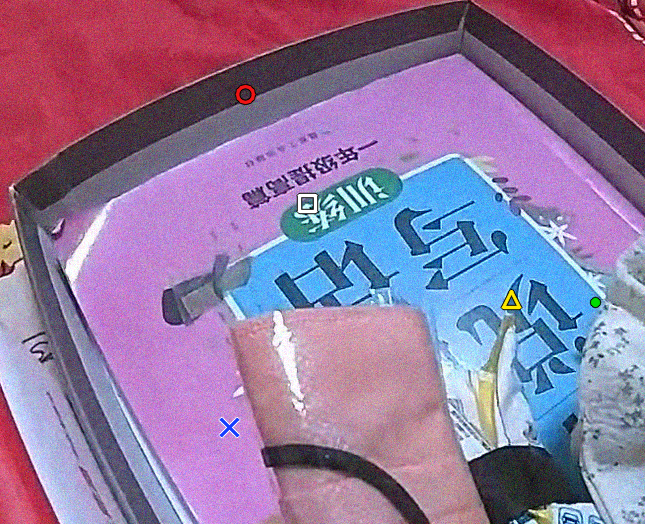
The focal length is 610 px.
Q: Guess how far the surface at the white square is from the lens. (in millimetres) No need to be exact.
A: 235
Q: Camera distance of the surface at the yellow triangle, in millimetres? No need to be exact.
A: 206
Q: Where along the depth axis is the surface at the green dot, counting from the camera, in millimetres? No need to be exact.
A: 204
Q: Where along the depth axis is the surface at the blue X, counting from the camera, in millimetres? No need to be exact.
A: 184
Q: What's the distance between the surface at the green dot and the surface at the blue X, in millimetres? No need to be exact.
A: 135
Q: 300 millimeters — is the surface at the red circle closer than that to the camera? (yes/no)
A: yes
